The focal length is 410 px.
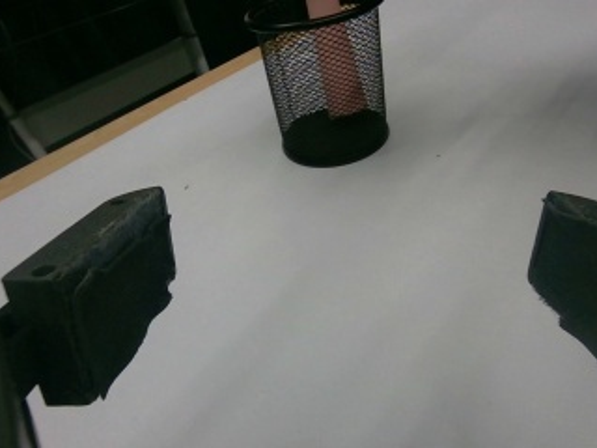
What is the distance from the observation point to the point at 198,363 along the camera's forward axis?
18.9cm

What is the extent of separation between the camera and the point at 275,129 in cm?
35.5

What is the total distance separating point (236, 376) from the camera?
0.590 ft

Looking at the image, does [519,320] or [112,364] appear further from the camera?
[519,320]

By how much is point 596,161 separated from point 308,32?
0.192 meters

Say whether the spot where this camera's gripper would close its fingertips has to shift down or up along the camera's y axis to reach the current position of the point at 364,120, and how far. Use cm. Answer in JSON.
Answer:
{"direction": "up", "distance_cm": 7.4}

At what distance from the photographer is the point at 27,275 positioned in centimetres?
6.6

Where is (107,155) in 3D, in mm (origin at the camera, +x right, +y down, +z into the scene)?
(-176, -63, 384)

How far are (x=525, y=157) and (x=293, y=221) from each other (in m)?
0.157

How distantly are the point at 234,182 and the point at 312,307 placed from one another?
0.448ft

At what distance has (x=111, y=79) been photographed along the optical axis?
1.629m

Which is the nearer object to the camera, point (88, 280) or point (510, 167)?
point (88, 280)

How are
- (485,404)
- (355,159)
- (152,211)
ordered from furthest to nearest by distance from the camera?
1. (355,159)
2. (485,404)
3. (152,211)

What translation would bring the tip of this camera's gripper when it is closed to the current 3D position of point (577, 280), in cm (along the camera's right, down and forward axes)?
(3.7, 0.9, -3.7)

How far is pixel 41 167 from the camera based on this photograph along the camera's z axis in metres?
0.426

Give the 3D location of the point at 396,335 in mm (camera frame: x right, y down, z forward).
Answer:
(44, 49, 178)

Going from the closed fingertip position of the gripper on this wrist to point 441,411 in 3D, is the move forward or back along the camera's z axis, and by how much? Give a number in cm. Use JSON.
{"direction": "forward", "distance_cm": 3.8}

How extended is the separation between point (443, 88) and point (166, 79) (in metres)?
1.665

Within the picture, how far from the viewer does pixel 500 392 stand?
149 mm

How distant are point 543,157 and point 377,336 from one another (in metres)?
0.171

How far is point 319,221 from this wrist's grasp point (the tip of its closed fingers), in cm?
13.9

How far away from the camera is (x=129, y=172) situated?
1.145ft

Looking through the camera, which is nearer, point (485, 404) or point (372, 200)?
point (485, 404)

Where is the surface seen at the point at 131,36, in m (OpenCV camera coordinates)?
(-0.684, -0.772, 1.700)

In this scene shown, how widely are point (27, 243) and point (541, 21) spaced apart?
548mm

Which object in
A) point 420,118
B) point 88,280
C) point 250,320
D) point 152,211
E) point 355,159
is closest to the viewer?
point 88,280

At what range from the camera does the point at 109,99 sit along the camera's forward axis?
5.406 feet
